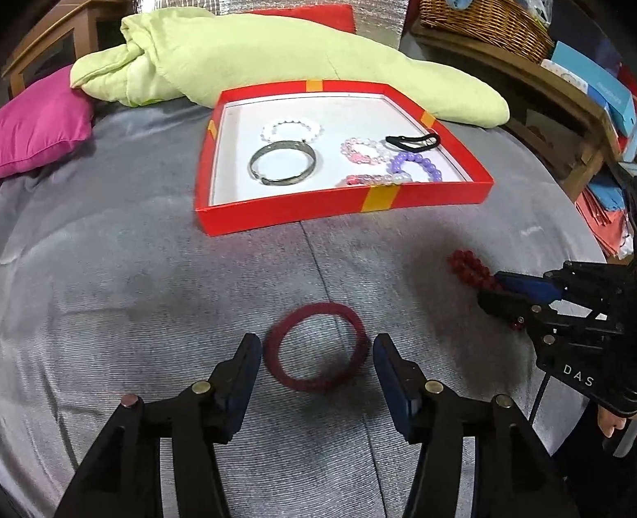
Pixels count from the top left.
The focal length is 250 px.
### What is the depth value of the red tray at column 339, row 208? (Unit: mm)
185 mm.

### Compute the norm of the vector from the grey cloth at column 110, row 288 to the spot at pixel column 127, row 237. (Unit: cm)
The distance is about 5.0 cm.

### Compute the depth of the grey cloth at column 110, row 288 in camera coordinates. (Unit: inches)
Looks like 5.3 in.

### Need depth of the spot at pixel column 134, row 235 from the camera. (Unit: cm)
Looks like 16.5 cm.

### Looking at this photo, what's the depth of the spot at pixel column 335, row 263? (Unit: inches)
Approximately 6.4 in.

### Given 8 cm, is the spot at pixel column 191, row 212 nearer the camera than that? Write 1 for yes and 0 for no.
0

